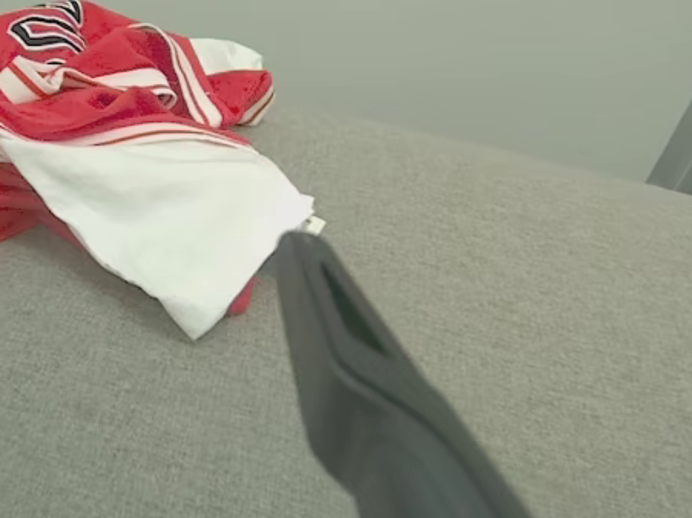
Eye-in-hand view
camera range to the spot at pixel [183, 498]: 9.4 inches
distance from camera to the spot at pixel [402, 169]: 18.2 inches
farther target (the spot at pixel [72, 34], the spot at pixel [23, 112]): the spot at pixel [72, 34]
